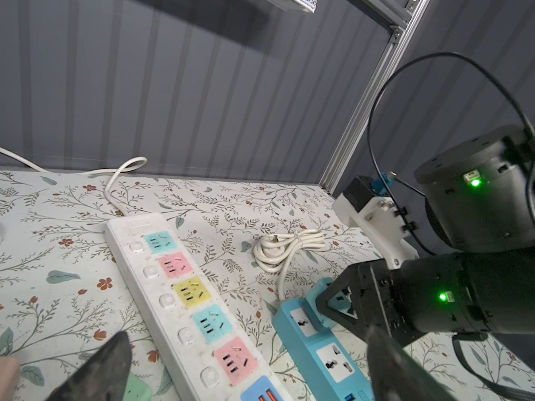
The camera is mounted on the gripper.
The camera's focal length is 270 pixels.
> In the gripper frame, how far must I translate up or down so I'm aligned with the teal plug at pixel column 138, row 394? (Unit: m) Just the number. Count up as positive.
-0.144
> In the tool frame, what's the up-or-down component of the offset to the blue power strip at pixel column 339, row 385 from the tool axis? (Unit: m) Just the number. Use signs: + is up.
-0.199
> Before grasping the white power strip at pixel column 233, row 395, what lateral and vertical alignment move is needed? (Unit: m) Just the number. Use signs: + is right and up.
(-0.012, -0.166)
> Must the end effector translate rightward to align with the blue power strip at pixel column 339, row 385?
yes
> Is the teal plug at pixel column 138, row 394 leftward or rightward of the gripper?
left
> how far do I still have to push forward to be even with the teal plug at pixel column 138, row 394
(Unit: m) Just the number.
0.064
> In gripper-forward terms, how far away is the blue power strip at pixel column 339, row 385 from the tips? (Unit: m) Just the number.
0.099
